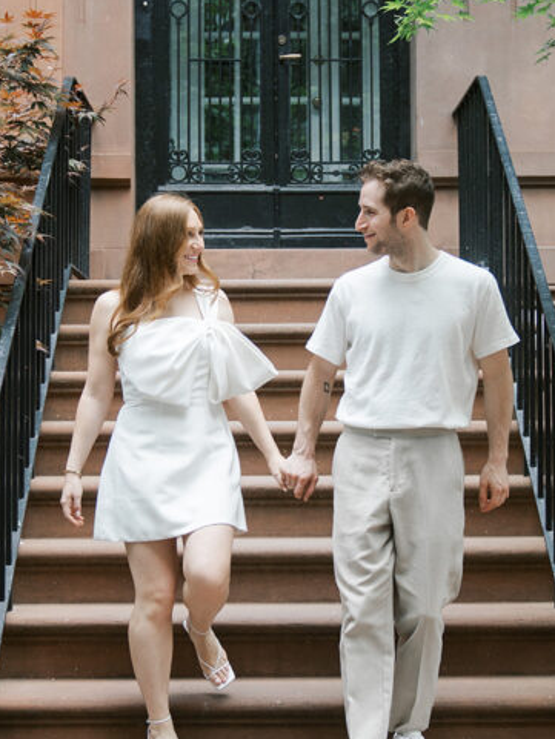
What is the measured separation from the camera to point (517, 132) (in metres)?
8.62

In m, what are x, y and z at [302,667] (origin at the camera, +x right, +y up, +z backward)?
(0.09, -1.13, -5.73)

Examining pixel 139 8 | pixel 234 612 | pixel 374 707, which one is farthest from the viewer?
pixel 139 8

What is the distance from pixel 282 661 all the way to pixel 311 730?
1.24ft

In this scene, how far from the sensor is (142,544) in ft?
16.8

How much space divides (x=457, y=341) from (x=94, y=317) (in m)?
1.32

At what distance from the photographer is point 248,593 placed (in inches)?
237

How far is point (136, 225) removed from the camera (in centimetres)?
525

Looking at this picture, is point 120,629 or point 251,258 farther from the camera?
point 251,258

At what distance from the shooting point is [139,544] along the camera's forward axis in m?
5.11

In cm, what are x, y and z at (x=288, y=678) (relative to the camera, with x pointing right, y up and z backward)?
(4, -117, -571)

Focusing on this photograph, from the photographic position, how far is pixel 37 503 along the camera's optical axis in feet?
20.9

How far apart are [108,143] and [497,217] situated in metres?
2.60

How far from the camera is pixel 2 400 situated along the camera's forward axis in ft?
18.7

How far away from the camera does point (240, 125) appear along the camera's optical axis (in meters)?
9.26

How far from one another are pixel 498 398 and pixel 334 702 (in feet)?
4.10

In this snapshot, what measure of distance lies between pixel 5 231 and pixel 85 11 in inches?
81.9

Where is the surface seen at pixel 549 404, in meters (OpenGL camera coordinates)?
(1.08, -0.14, -5.95)

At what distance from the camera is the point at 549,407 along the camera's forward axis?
595 cm

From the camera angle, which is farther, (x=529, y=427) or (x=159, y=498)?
(x=529, y=427)

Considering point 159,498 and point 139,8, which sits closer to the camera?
point 159,498

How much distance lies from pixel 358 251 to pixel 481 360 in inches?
140

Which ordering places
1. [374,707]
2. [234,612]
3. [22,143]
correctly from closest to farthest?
[374,707] → [234,612] → [22,143]
